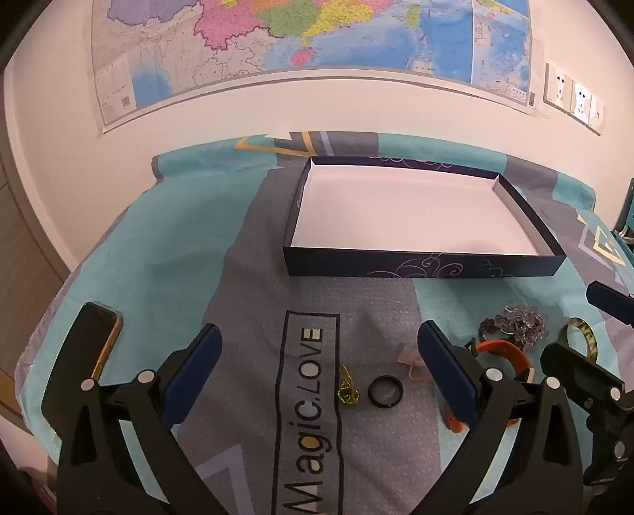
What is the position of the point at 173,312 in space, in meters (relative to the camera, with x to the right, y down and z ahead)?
(-0.123, 0.048, 0.176)

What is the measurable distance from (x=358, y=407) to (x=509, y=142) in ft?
1.605

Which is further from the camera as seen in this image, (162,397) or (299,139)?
(299,139)

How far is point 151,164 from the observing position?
0.390m

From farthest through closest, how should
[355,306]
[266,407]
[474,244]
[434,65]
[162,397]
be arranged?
1. [434,65]
2. [474,244]
3. [355,306]
4. [266,407]
5. [162,397]

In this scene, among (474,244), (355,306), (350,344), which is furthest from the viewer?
(474,244)

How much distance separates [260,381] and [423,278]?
0.152 m

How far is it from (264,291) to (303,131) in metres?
0.292

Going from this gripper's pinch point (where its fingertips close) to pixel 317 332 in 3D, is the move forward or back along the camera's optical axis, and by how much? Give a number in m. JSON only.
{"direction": "forward", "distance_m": 0.035}

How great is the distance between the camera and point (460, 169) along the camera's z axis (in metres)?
0.296

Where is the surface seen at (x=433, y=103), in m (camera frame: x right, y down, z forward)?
(0.186, -0.247, 0.306)

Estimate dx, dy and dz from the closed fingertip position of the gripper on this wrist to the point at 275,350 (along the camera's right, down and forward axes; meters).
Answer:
(-0.029, 0.029, 0.024)

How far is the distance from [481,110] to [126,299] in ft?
1.855

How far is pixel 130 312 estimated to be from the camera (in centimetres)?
17.4

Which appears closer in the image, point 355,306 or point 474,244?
point 355,306

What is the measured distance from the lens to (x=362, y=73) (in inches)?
11.48

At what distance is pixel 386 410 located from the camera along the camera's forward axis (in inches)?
4.81

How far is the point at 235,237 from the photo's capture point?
0.241m

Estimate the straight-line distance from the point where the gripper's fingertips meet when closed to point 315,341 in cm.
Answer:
3.8

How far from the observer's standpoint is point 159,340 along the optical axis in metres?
0.156

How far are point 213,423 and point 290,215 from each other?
0.177 m

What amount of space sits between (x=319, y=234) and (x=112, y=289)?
0.236m

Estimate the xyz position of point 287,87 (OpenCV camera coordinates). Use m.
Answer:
(-0.049, -0.267, 0.318)

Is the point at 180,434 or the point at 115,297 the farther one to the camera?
the point at 115,297

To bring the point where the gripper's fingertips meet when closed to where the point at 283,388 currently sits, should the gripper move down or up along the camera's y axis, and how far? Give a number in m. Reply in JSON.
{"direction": "down", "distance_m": 0.048}

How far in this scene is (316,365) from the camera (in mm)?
148

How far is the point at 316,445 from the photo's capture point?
0.109 metres
